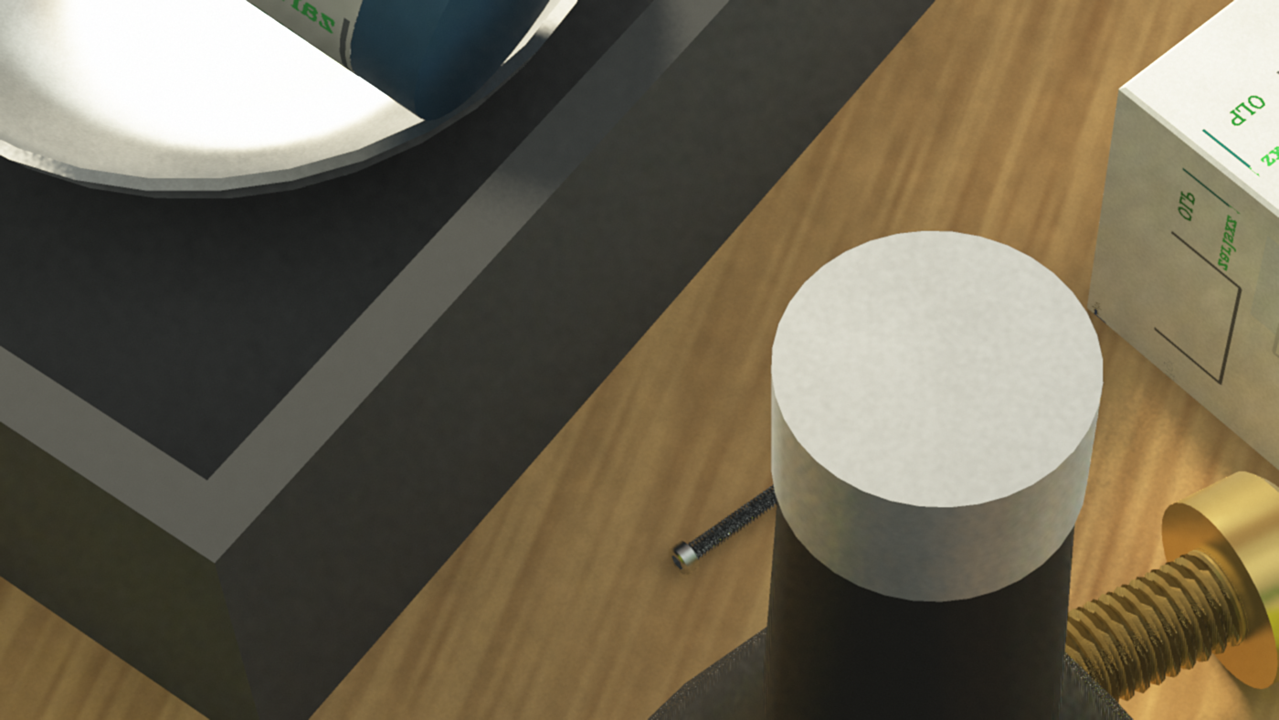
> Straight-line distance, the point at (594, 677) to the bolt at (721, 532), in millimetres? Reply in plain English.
The bolt at (721, 532) lies at a distance from the point at (594, 677) of about 38 mm.
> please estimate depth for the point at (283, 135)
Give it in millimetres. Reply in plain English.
The distance from the camera to the point at (283, 135) is 681 mm.
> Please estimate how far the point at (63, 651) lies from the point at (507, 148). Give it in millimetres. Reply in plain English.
The point at (63, 651) and the point at (507, 148) are 144 mm apart.
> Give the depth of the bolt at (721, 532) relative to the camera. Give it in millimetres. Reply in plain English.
Along the camera's viewing axis, the bolt at (721, 532) is 627 mm out.
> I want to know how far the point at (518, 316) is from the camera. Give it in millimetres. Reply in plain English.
The estimated depth of the point at (518, 316) from the camera is 601 mm.
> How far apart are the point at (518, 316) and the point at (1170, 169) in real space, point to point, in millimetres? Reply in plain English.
Going straight from the point at (518, 316) to the point at (1170, 169) covers 124 mm.
